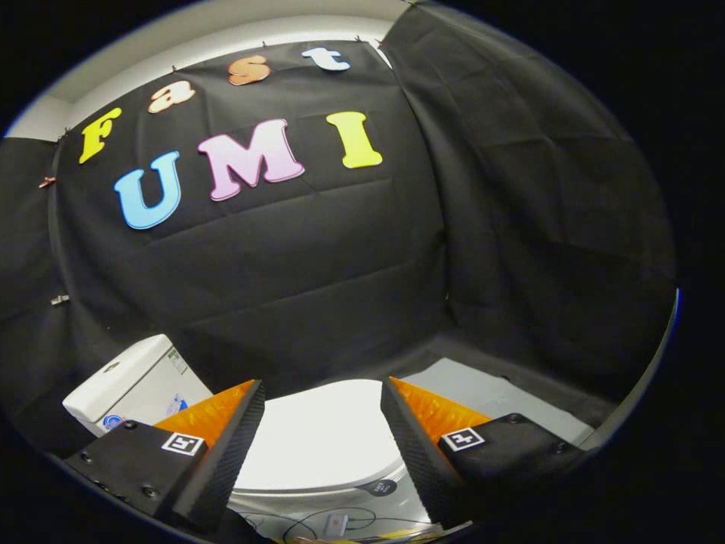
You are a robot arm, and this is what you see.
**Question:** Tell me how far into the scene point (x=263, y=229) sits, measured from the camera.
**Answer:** 781 mm

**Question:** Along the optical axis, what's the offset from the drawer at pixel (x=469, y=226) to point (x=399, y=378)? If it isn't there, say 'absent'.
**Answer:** absent

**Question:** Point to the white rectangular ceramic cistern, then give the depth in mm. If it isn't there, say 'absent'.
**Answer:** (x=135, y=381), 247 mm

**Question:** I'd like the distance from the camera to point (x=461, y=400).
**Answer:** 753 mm

